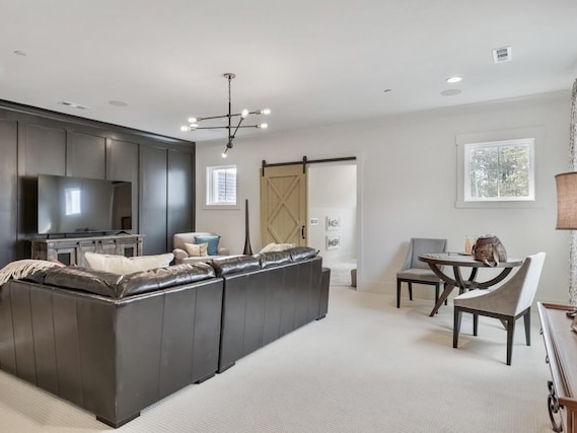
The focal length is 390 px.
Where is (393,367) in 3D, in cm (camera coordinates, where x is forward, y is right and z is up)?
(327, 87, -125)

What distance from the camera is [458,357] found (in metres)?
3.51

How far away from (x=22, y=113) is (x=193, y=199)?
3.59 metres

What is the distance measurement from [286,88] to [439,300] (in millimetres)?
3218

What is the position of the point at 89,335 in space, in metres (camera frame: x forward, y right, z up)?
(2.37, -1.22, -0.73)

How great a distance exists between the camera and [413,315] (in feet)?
16.1

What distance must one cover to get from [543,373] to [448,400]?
1025 millimetres

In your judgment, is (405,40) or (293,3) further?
(405,40)

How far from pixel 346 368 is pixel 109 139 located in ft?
18.7

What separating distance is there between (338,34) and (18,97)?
14.6ft

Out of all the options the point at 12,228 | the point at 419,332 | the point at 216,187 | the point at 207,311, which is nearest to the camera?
the point at 207,311

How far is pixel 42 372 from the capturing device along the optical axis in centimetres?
271

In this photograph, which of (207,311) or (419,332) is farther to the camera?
(419,332)

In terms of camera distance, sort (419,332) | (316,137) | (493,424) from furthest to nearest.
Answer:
(316,137) > (419,332) > (493,424)

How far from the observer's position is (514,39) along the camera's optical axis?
3575 mm

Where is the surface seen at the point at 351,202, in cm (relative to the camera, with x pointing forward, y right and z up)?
(943, 150, 34)

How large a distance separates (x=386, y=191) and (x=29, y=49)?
4927 mm

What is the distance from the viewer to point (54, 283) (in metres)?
2.64

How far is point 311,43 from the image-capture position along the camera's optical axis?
3.61 metres

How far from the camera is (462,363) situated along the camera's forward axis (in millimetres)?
3380

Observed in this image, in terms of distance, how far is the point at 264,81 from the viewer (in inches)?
182

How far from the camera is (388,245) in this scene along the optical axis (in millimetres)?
6245

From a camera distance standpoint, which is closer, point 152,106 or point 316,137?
point 152,106
